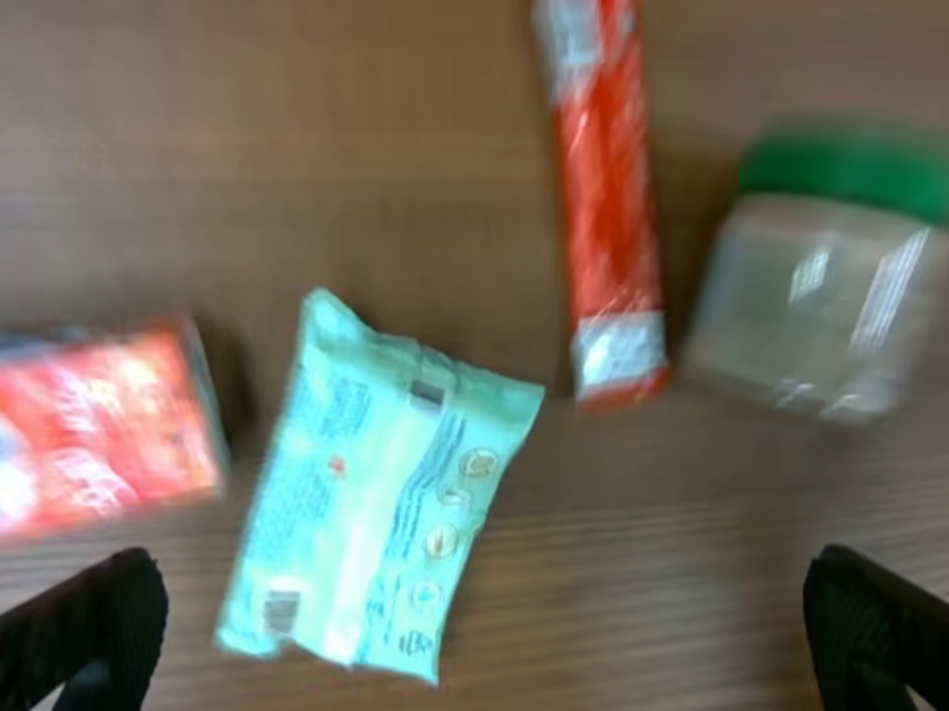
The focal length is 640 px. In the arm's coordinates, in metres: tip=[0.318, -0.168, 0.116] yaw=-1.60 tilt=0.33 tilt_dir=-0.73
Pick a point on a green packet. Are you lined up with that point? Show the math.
Green packet: pixel (404, 423)
Where the gripper would land: (412, 404)
Gap right in the image: about -0.003 m
Gap up in the image: about -0.005 m
Image right, in the arm's axes = (cos(yaw), sin(yaw)) = (cos(-1.60), sin(-1.60)) = (-0.029, -1.000)
Image up, in the arm's axes = (-sin(yaw), cos(yaw)) = (1.000, -0.029)
Move = gap right * image right + gap up * image up = -0.003 * (-0.029, -1.000) + (-0.005) * (1.000, -0.029) = (-0.005, 0.003) m
New position = tip + move = (0.318, -0.168) + (-0.005, 0.003) = (0.313, -0.165) m
Length of the move = sqrt((-0.005)^2 + 0.003^2) = 0.006 m
Lined up (within 0.02 m)? 0.006 < 0.02, so yes
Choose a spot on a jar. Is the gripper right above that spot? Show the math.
Jar: pixel (835, 247)
Where the gripper would land: (412, 404)
Gap right in the image: about 0.115 m
Gap up in the image: about 0.047 m
Image right, in the arm's axes = (cos(yaw), sin(yaw)) = (cos(-1.60), sin(-1.60)) = (-0.029, -1.000)
Image up, in the arm's axes = (-sin(yaw), cos(yaw)) = (1.000, -0.029)
Move = gap right * image right + gap up * image up = 0.115 * (-0.029, -1.000) + 0.047 * (1.000, -0.029) = (0.044, -0.116) m
New position = tip + move = (0.318, -0.168) + (0.044, -0.116) = (0.362, -0.284) m
Length of the move = sqrt(0.044^2 + (-0.116)^2) = 0.124 m
Lined up (within 0.02 m)? 0.124 >= 0.02, so no
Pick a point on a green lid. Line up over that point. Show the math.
Green lid: pixel (874, 164)
Where the gripper would land: (412, 404)
Gap right in the image: about 0.132 m
Gap up in the image: about 0.071 m
Image right, in the arm's axes = (cos(yaw), sin(yaw)) = (cos(-1.60), sin(-1.60)) = (-0.029, -1.000)
Image up, in the arm's axes = (-sin(yaw), cos(yaw)) = (1.000, -0.029)
Move = gap right * image right + gap up * image up = 0.132 * (-0.029, -1.000) + 0.071 * (1.000, -0.029) = (0.067, -0.134) m
New position = tip + move = (0.318, -0.168) + (0.067, -0.134) = (0.385, -0.302) m
Length of the move = sqrt(0.067^2 + (-0.134)^2) = 0.150 m
Lined up before moving (within 0.02 m)? 0.150 >= 0.02, so no
